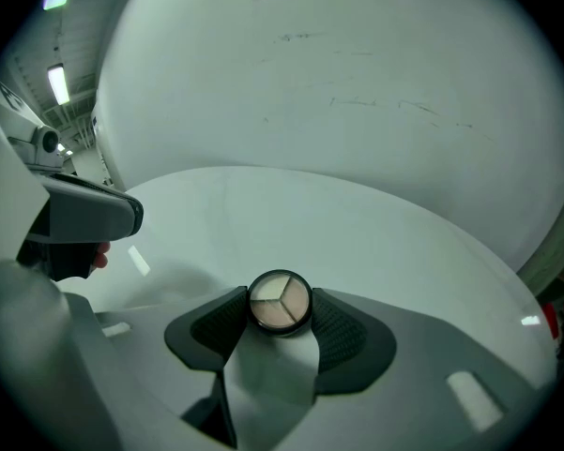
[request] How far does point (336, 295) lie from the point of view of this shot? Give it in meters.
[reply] The camera is 0.090m from point (336, 295).
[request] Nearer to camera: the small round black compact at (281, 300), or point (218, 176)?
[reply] The small round black compact at (281, 300) is closest.
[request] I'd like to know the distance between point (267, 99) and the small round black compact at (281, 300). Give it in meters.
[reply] 0.381m
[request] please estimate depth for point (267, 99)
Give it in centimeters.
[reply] Its depth is about 25.9cm.
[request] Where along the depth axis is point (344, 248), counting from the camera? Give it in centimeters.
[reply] I'd estimate 15.3cm.
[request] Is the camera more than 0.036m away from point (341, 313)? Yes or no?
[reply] Yes.
